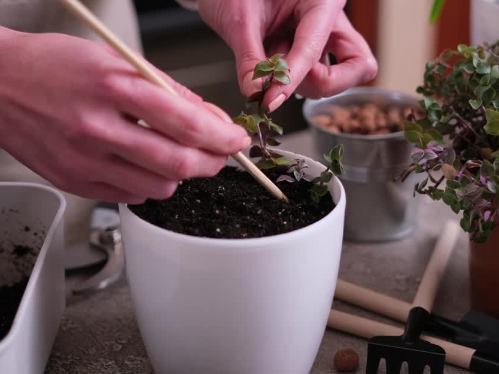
Measure the straight-line distance from the metal bucket located at (371, 169) to the garden trowel located at (461, 330).

15.7 cm

What's the distance to the white ceramic pot located at (233, 294) from the camera position?

55.1 cm

The plant cutting with leaves located at (274, 130) — depth?

62.3 cm

ok so the metal bucket and the garden trowel located at (461, 330), which one is further away from the camera in this shot

the metal bucket

Guess how far the surface at (323, 11) is from the lens.

69.3 cm

